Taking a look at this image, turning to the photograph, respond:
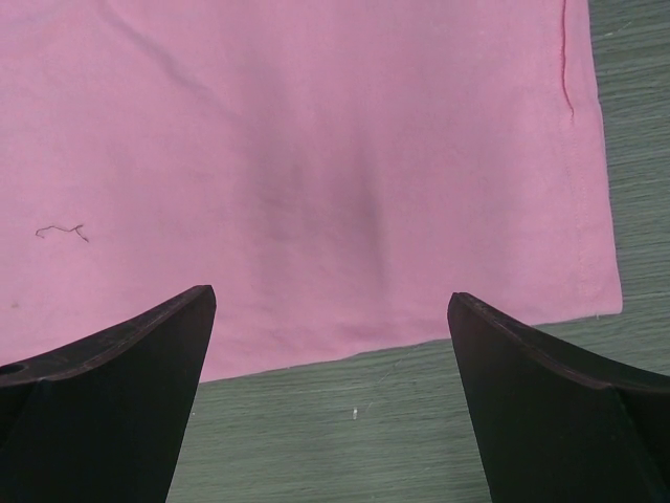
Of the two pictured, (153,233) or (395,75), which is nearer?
(395,75)

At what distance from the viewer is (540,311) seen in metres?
0.250

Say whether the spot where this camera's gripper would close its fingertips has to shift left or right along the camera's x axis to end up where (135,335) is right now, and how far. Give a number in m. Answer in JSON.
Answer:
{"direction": "left", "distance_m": 0.044}

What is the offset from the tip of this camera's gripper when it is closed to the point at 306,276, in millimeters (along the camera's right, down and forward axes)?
(-16, -2, 106)

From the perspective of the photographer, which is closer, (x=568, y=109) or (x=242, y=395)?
(x=568, y=109)

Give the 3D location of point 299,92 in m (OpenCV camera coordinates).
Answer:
(-0.021, -0.092, 0.237)

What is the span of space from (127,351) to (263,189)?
0.556 ft

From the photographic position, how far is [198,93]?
0.789 feet

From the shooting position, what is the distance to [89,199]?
255mm

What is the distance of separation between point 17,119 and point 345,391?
0.267 metres

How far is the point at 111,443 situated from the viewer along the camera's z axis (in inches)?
3.28

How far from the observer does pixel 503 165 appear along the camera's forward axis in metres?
0.236

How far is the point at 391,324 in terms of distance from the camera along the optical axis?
25.7 cm

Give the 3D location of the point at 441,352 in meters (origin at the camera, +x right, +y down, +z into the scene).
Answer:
(0.066, 0.064, 0.259)

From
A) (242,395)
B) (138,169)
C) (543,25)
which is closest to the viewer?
(543,25)

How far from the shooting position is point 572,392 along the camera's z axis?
7.2 cm

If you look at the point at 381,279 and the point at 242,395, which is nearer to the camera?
the point at 381,279

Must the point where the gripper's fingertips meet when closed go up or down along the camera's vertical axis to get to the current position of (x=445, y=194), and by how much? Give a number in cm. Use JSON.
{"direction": "up", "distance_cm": 5.1}

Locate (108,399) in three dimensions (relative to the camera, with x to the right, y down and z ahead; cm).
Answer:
(-4.6, 3.0, 8.2)

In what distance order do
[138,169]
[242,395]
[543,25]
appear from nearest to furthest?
1. [543,25]
2. [138,169]
3. [242,395]

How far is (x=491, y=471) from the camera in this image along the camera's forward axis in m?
0.109

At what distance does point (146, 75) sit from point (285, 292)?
15.4 cm

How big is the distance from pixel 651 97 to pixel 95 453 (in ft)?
0.960

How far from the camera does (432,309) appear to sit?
0.254 m

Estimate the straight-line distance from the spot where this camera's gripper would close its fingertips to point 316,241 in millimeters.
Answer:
105

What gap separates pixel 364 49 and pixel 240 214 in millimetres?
120

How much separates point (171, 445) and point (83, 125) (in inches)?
8.55
